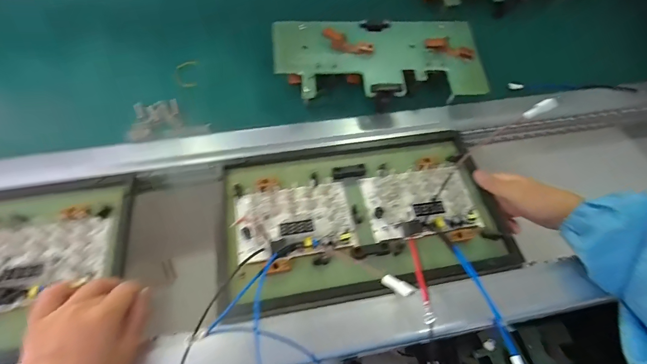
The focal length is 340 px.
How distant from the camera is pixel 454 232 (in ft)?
1.302

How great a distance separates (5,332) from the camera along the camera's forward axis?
337 mm

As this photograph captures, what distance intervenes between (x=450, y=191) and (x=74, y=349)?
41.3 centimetres

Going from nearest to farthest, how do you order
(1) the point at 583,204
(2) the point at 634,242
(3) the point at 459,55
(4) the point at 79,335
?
(4) the point at 79,335 < (2) the point at 634,242 < (1) the point at 583,204 < (3) the point at 459,55

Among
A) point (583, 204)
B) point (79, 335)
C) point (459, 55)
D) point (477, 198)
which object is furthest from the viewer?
point (459, 55)

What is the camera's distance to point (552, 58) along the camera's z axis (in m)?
0.820

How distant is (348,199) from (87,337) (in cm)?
29.0

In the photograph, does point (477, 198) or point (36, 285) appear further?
point (477, 198)

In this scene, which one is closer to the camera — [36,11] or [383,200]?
[383,200]

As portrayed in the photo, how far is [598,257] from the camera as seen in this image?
354 millimetres

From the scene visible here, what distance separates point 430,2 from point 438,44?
0.130 m

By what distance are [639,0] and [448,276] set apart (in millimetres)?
855

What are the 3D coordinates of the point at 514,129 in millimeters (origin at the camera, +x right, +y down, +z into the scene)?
(301, -83, 534)

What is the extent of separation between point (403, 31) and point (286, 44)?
7.04 inches

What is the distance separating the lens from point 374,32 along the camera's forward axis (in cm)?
50.3

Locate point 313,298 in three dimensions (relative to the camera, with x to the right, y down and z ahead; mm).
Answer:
(-11, 125, 363)

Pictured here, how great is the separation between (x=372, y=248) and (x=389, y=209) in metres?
0.060

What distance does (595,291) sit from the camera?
36.4 centimetres

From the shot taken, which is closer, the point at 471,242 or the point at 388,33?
the point at 471,242

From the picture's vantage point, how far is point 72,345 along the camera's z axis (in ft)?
0.873

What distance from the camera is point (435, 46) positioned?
493 millimetres

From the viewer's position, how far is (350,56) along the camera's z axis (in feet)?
1.591

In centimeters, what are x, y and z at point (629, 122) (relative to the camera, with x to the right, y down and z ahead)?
(56.7, -11.1, 62.7)
